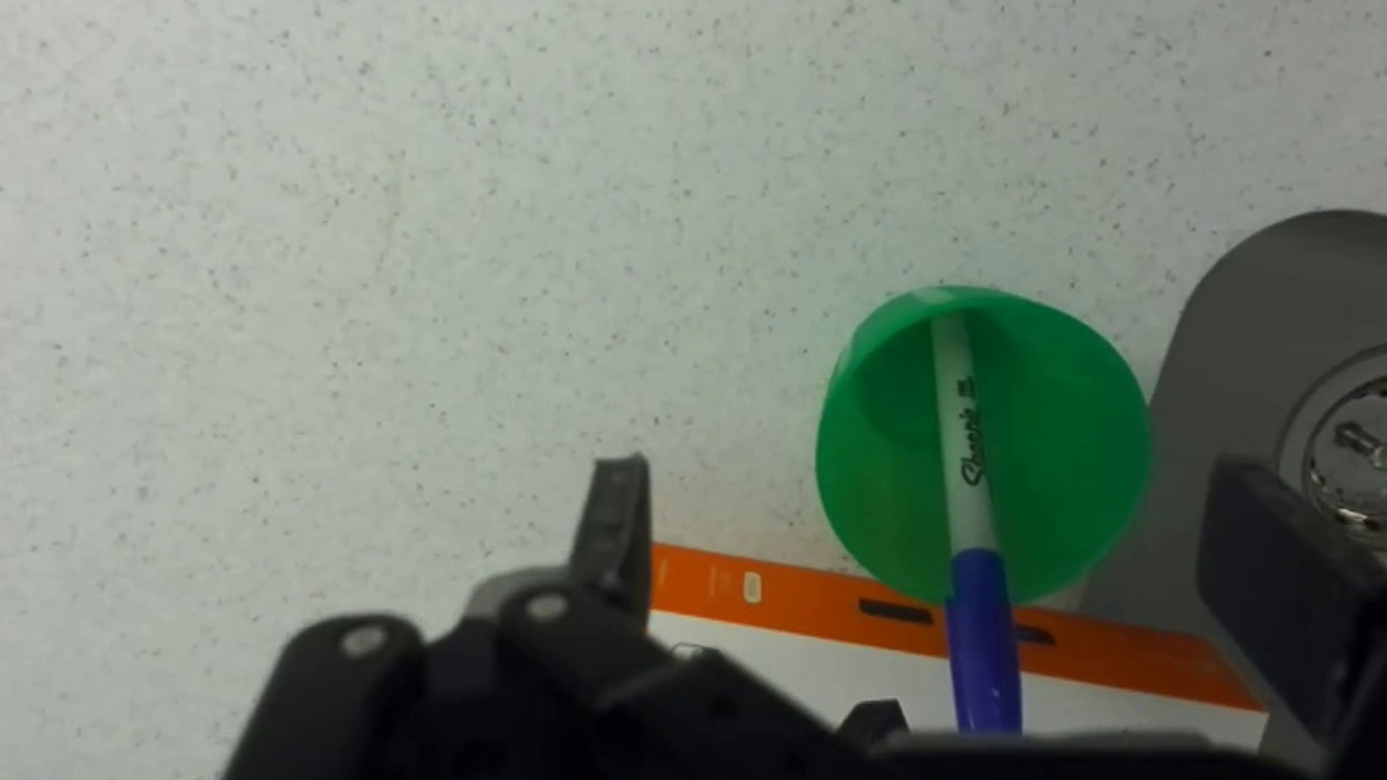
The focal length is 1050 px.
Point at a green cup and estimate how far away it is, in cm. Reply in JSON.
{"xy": [1072, 422], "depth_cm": 25.6}
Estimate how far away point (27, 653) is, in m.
0.369
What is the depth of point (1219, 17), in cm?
29.3
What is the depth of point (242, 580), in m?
0.357
